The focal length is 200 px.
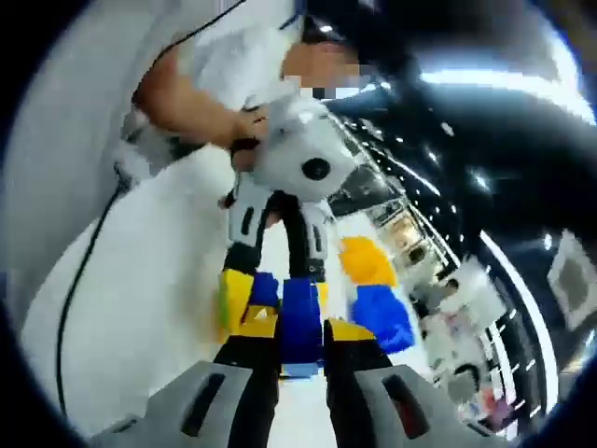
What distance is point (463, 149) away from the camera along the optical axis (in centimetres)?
216.1

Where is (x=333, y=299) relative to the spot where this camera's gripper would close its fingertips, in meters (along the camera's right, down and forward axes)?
(0.045, 0.078, 0.209)

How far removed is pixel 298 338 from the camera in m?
0.097

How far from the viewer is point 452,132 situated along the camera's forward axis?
2.127m

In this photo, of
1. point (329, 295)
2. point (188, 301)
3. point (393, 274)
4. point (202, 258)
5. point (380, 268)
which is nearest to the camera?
point (188, 301)

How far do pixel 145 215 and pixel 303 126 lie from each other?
0.559 feet

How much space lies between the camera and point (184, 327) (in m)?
0.122

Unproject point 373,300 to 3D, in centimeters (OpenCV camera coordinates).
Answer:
(15.4, 16.2, 38.8)

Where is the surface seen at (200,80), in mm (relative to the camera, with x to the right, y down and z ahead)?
(-246, -349, 330)

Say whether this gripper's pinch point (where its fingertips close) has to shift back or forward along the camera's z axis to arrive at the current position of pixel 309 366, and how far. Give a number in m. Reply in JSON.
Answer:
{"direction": "back", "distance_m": 0.042}

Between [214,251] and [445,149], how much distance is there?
3856 mm

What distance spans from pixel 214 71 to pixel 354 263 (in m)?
0.581

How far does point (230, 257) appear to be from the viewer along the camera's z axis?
132 millimetres

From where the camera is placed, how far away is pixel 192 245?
0.599ft

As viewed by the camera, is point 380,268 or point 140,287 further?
point 380,268

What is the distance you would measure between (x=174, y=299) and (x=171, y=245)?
0.054m

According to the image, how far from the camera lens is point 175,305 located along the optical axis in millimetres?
128

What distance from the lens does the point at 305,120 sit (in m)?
0.132

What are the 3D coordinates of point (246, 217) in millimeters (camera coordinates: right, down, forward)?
(-43, -6, 150)

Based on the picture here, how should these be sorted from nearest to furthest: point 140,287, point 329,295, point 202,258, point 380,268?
1. point 140,287
2. point 202,258
3. point 329,295
4. point 380,268

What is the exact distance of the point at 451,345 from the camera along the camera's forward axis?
2.201 metres

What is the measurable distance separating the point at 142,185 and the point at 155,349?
0.171 metres

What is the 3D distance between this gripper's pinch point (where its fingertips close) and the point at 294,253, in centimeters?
6.8

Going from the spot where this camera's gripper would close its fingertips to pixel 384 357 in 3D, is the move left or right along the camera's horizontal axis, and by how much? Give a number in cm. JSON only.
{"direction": "right", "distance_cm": 2.4}

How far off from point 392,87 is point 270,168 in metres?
3.866

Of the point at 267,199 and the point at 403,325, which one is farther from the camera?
the point at 403,325

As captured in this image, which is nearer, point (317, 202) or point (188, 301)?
point (188, 301)
